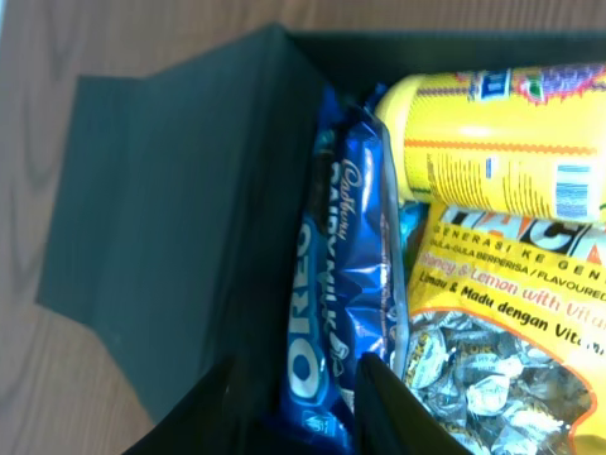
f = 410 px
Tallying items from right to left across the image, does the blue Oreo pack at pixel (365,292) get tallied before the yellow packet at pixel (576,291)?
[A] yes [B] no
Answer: [B]
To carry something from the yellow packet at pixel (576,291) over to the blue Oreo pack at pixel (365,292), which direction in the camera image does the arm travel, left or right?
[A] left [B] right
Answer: [A]
